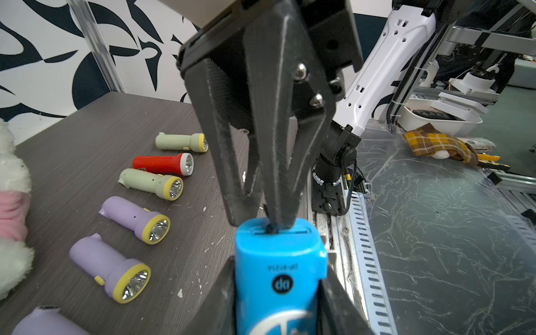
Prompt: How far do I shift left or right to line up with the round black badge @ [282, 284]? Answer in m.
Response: The horizontal offset in the image from the tool tip to the round black badge @ [282, 284] is 0.003 m to the right.

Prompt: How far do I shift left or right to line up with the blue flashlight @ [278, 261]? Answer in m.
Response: The horizontal offset in the image from the tool tip to the blue flashlight @ [278, 261] is 0.002 m to the right.

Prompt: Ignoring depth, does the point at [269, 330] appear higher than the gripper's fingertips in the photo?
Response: No.

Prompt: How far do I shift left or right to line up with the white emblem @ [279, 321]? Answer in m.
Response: The horizontal offset in the image from the tool tip to the white emblem @ [279, 321] is 0.002 m to the right.

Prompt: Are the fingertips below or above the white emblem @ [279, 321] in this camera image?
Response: In the camera image, the fingertips are above the white emblem @ [279, 321].

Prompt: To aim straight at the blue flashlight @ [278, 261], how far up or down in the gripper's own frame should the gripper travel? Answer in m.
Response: The up/down move of the end effector in its own frame that lines it up with the blue flashlight @ [278, 261] is 0.028 m up.

